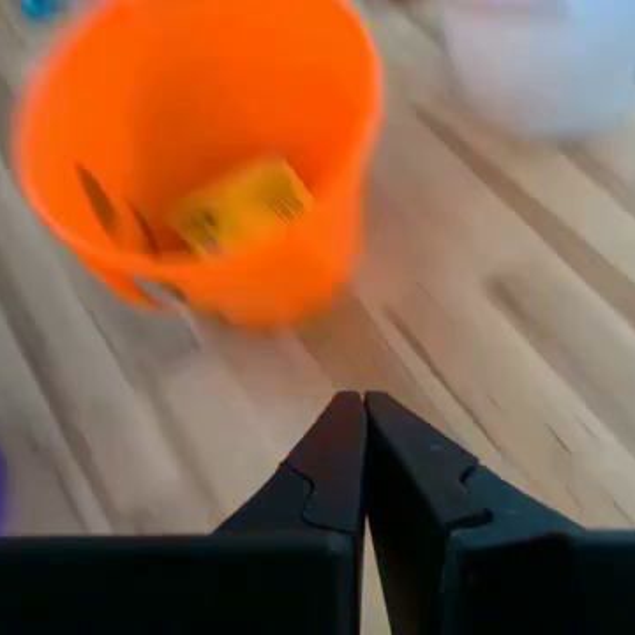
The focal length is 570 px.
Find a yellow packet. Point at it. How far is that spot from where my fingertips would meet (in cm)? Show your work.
Where the fingertips would meet: pixel (369, 414), depth ~ 10.9 cm
Yellow packet: pixel (239, 201), depth ~ 32.0 cm
Ahead = object depth - fingertip depth = 32.0 - 10.9 = 21.1 cm
Right of the fingertips ~ -5.3 cm
Down from the fingertips ~ -8.3 cm
Straight-line distance = sqrt(ahead**2 + right**2 + down**2) = sqrt(21.1**2 + (-5.3)**2 + (-8.3)**2) = 23.3 cm
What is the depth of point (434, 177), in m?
0.322
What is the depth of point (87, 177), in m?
0.263
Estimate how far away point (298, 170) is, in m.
0.329
